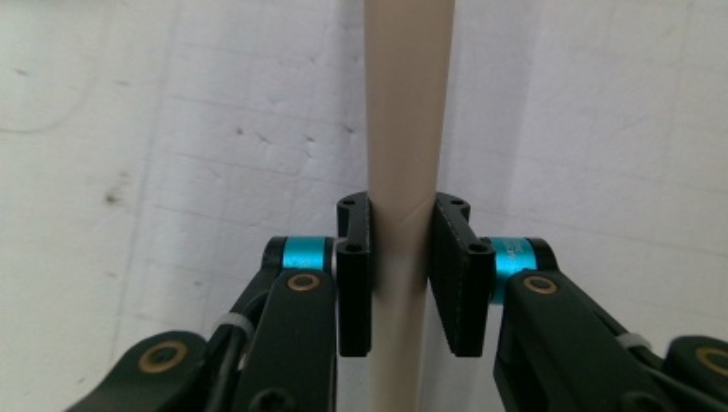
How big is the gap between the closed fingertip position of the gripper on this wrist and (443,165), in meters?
0.029

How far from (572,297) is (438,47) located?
5.6 centimetres

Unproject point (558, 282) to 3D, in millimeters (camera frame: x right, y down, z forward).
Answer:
(35, 14, 66)

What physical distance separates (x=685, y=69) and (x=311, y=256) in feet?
0.453

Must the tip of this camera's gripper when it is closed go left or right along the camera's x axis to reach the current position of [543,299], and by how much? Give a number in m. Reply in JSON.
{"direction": "right", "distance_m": 0.019}

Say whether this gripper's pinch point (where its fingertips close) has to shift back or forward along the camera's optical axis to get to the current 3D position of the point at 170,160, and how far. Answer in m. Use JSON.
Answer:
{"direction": "forward", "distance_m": 0.018}

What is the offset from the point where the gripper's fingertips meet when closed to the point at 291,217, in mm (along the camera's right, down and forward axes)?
(-35, -2, 15)

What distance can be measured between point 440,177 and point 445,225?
0.048 meters

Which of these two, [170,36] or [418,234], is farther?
[170,36]

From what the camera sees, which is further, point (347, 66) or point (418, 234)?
point (347, 66)

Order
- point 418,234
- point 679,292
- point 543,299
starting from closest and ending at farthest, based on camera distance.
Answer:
1. point 543,299
2. point 418,234
3. point 679,292

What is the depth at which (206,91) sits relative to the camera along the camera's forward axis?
0.131 m

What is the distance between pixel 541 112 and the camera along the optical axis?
124 millimetres

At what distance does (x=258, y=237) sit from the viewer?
0.420 feet

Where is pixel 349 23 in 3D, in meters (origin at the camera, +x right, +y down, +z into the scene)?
(-0.004, -0.063, 0.129)

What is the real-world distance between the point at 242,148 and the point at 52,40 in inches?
3.25

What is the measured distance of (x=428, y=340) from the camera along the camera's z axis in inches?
4.84

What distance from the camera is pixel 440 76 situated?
0.271 feet

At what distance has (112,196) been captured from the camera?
0.431 feet

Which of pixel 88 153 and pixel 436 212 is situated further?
pixel 88 153

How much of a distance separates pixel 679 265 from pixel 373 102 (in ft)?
0.376

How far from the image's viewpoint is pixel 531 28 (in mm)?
125

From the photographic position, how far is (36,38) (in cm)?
13.5

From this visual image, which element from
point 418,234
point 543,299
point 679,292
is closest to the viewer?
point 543,299

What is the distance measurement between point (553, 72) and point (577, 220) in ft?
0.164

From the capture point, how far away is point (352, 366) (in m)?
0.121

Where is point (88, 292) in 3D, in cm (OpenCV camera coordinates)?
(-9.7, 3.1, 13.1)
